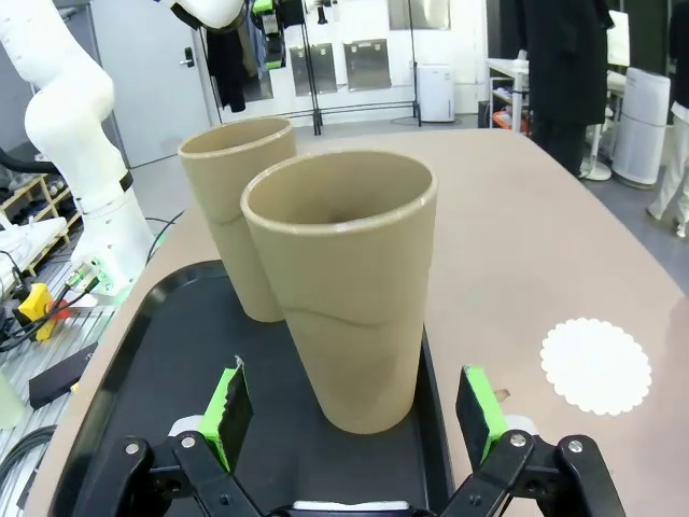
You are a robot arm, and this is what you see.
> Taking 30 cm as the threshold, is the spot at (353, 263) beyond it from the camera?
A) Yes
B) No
B
